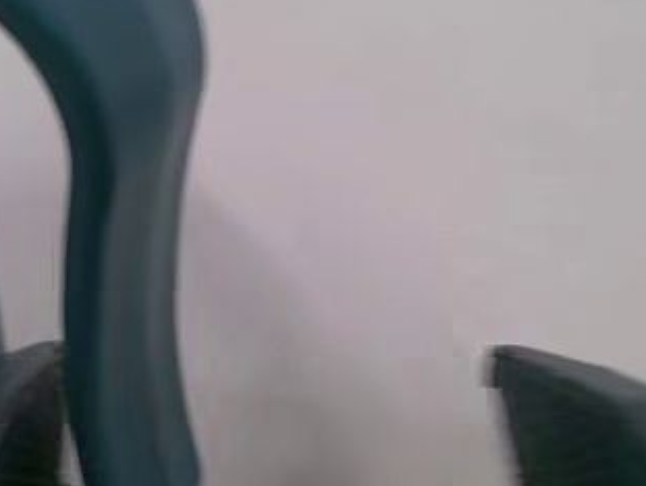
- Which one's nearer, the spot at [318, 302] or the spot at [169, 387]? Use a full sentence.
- Looking at the spot at [318, 302] and the spot at [169, 387], what sits nearer the lens is the spot at [169, 387].
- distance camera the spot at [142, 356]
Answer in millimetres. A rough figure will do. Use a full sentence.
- The photo places the spot at [142, 356] at a depth of 72 millimeters.
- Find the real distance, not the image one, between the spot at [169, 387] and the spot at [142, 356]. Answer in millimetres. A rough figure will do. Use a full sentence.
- Between the spot at [169, 387] and the spot at [142, 356], the distance is 10 millimeters.
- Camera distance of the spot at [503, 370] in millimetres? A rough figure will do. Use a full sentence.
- Along the camera's viewing axis, the spot at [503, 370] is 99 millimeters out.
